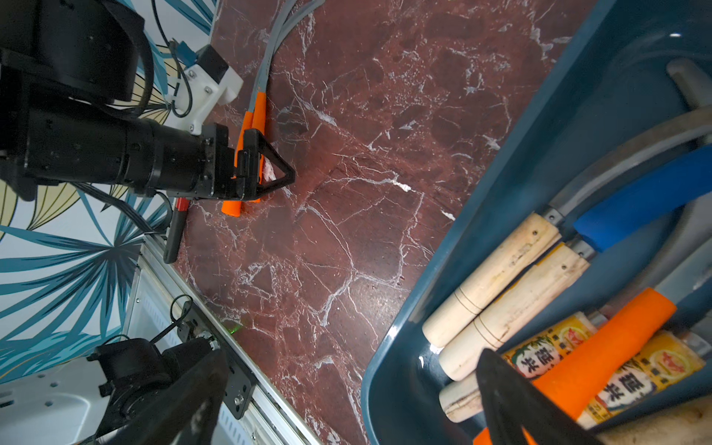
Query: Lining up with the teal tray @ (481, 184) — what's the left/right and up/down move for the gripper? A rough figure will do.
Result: Right: 8 centimeters / up: 4 centimeters
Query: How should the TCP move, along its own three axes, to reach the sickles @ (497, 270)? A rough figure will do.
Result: Right: 11 centimeters / down: 3 centimeters / forward: 9 centimeters
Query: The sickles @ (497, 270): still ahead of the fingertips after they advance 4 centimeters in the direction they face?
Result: Yes
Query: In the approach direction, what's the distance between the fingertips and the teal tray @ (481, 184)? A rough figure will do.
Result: Around 8 centimeters
